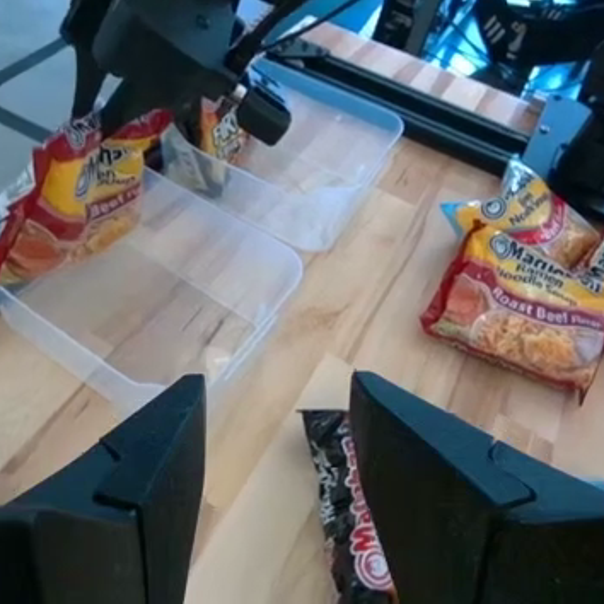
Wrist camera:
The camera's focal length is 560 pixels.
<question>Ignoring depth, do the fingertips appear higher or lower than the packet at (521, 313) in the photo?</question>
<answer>Lower</answer>
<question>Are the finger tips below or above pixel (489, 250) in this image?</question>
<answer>Below</answer>
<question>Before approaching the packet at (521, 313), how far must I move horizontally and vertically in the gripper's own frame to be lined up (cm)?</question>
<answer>right 22.4 / down 10.2</answer>
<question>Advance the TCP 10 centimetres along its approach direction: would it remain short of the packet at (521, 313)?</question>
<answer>Yep</answer>
